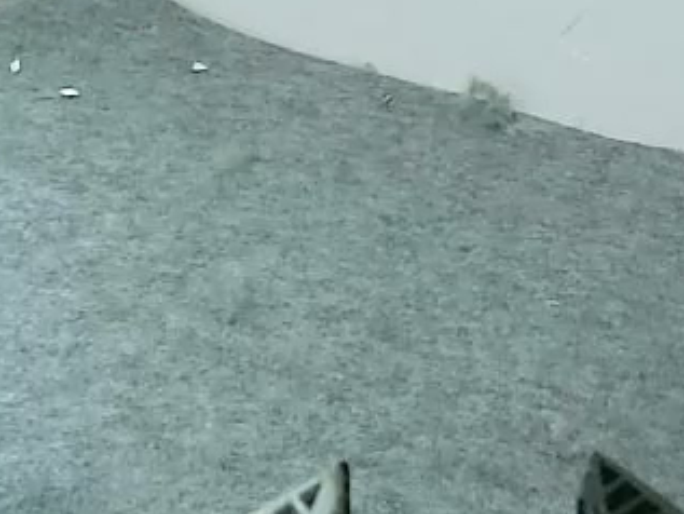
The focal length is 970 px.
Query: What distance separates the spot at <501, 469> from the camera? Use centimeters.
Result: Somewhere near 31.8 cm.
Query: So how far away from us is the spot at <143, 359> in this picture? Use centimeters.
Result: Depth: 36.6 cm.
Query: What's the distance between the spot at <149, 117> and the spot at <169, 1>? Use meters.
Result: That's roughly 0.143 m.
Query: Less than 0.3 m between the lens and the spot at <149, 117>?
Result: No
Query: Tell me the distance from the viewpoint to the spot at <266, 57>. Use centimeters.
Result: It's 56.8 cm away.
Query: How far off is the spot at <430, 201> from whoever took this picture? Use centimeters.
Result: Approximately 45.2 cm.
